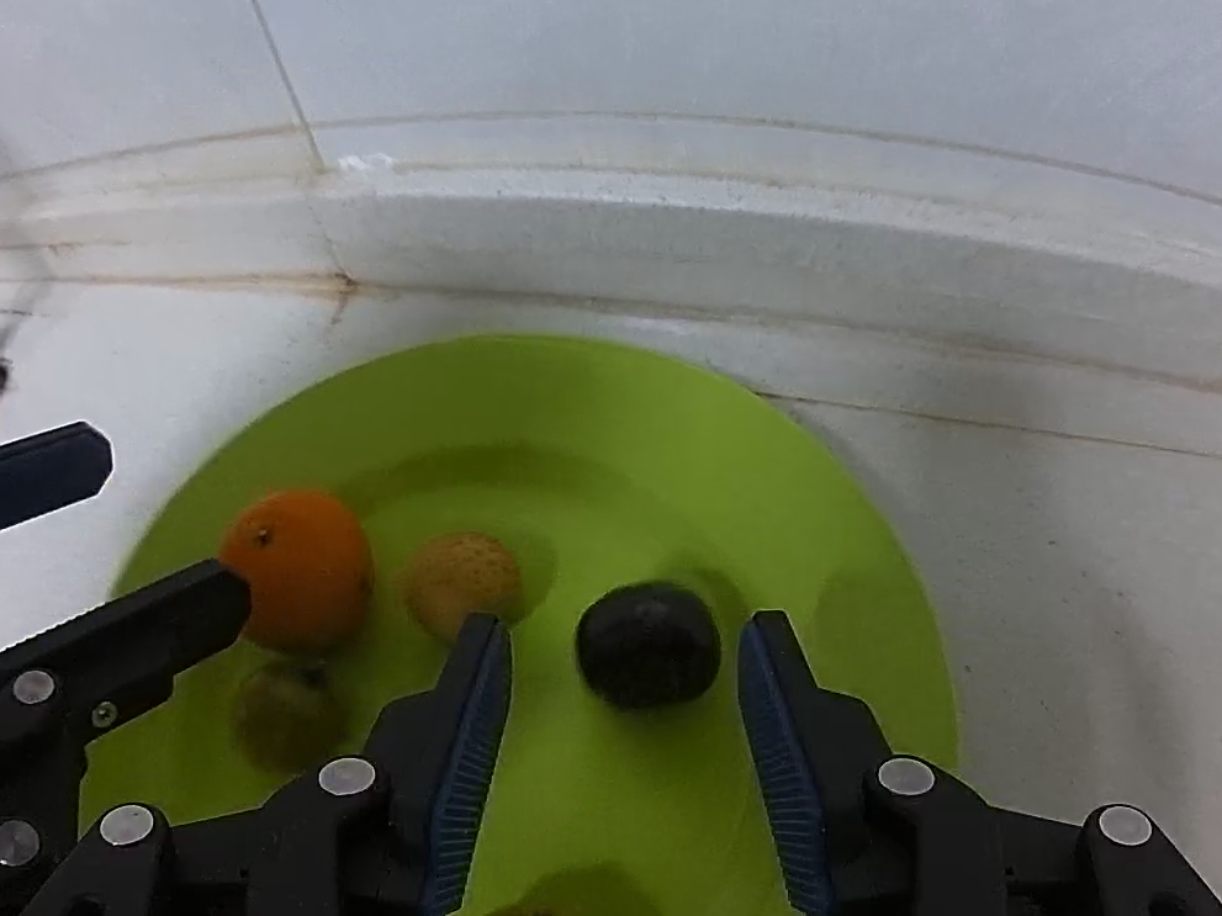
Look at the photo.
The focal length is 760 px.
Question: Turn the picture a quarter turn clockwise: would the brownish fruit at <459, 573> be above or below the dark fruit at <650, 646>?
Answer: above

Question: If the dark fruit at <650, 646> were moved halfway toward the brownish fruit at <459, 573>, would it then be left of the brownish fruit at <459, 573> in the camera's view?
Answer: no

